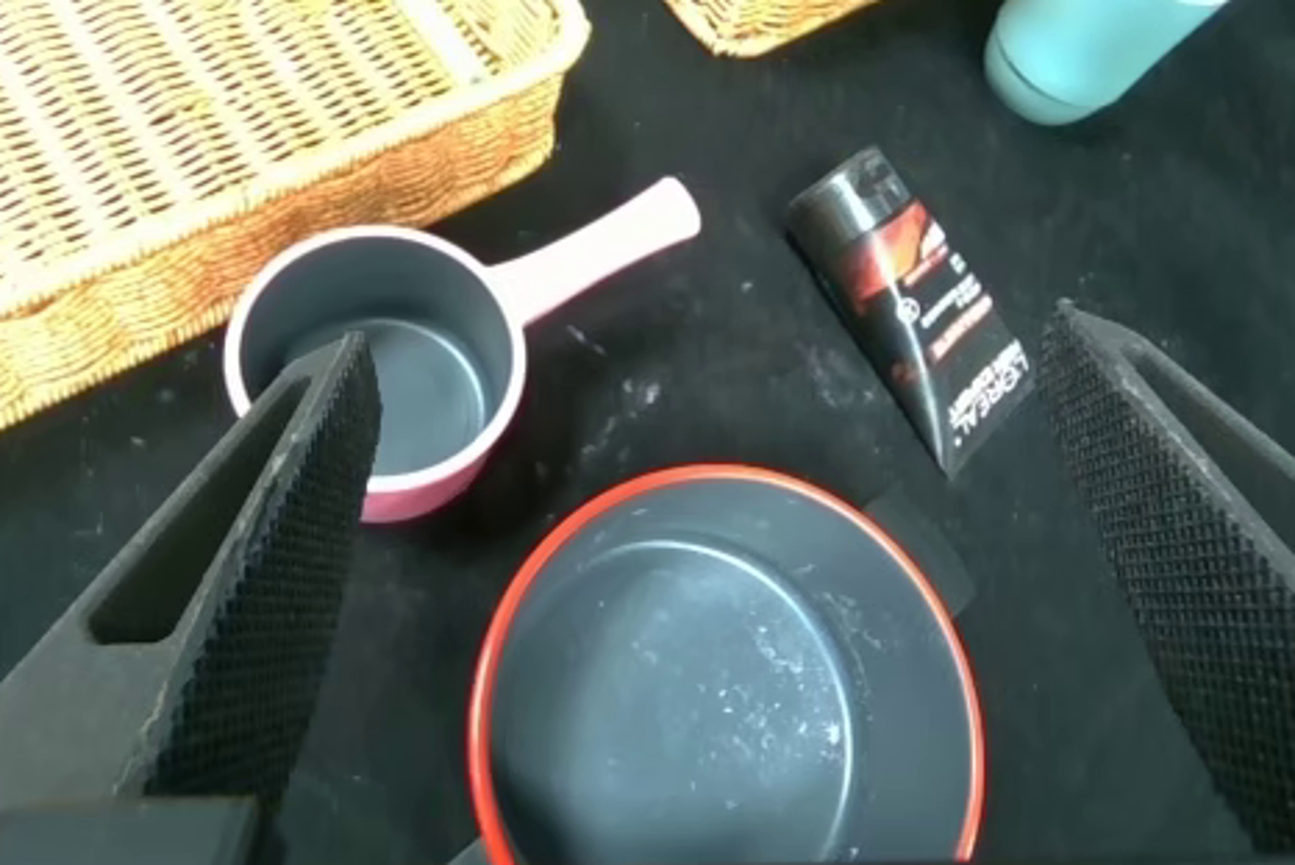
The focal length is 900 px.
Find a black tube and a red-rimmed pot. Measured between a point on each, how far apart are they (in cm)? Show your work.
Black tube: pixel (910, 296), depth ≈ 35.6 cm
Red-rimmed pot: pixel (723, 713), depth ≈ 30.6 cm
Offset across the image ≈ 16.7 cm
Depth offset = 35.6 - 30.6 = 5.0 cm
Total distance = √(offset across the image² + depth offset²) = √(16.7² + 5.0²) = 17.4 cm
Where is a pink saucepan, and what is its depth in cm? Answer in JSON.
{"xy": [379, 282], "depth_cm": 30.7}
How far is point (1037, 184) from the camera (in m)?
0.444
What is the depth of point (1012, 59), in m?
0.439
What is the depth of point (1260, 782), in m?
0.085
